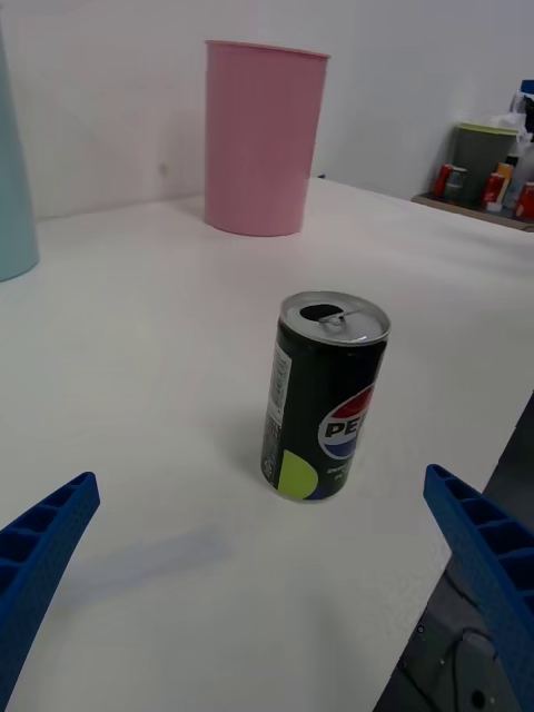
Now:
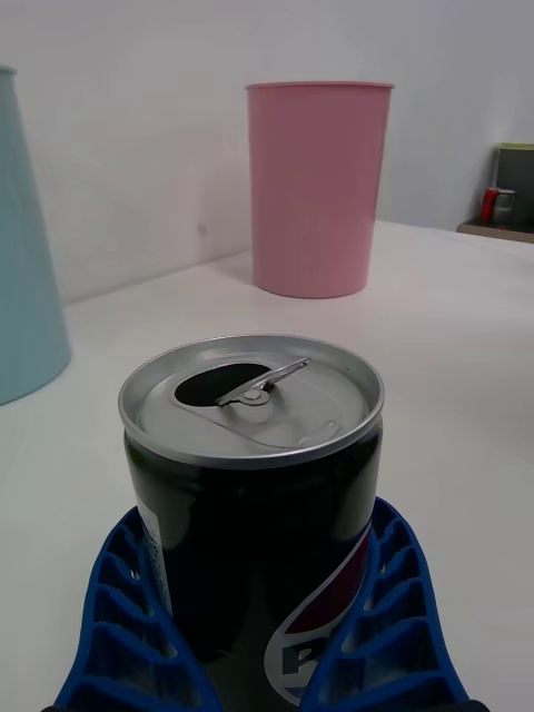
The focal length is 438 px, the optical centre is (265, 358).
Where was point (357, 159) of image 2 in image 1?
[296, 118]
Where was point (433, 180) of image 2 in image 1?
[389, 150]
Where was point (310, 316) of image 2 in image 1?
[248, 250]
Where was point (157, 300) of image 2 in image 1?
[118, 226]
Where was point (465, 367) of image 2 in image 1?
[358, 294]
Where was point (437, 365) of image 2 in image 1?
[337, 291]
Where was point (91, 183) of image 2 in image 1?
[64, 113]
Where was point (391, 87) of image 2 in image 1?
[327, 57]
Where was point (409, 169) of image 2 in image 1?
[367, 137]
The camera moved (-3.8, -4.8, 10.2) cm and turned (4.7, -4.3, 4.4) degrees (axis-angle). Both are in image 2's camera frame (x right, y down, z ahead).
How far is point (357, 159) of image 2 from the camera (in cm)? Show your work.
Same point in image 1: (296, 118)
Lens distortion: small
Without the rotation = (296, 118) rotated by (-4.7, 4.3, -4.4) degrees = (311, 159)
Parallax in x = 311 - 357 = -46 px
Pixels from centre = 311 - 265 = 46 px
Depth = (focal length * move right - pixels from centre * move ahead) / parallax = (438 * (-3.8) - 46 * 10.2) / (-46) = (-1664.4 - 469.2) / (-46) = -2133.6 / (-46) = 46.4 cm
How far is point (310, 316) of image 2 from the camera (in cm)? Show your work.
Same point in image 1: (248, 250)
Lens distortion: small
Without the rotation = (248, 250) rotated by (-4.7, 4.3, -4.4) degrees = (274, 288)
Parallax in x = 274 - 310 = -36 px
Pixels from centre = 274 - 265 = 9 px
Depth = (focal length * move right - pixels from centre * move ahead) / parallax = (438 * (-3.8) - 9 * 10.2) / (-36) = (-1664.4 - 91.8) / (-36) = -1756.2 / (-36) = 48.8 cm
